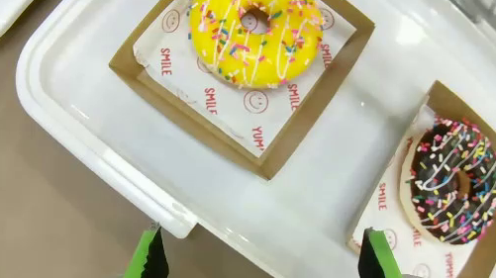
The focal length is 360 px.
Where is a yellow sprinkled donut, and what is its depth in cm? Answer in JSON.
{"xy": [255, 60], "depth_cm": 22.6}
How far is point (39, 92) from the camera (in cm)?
22.1
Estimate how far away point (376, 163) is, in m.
0.26
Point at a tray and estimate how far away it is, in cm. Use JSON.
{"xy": [286, 223], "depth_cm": 24.5}
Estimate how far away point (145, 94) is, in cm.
23.4
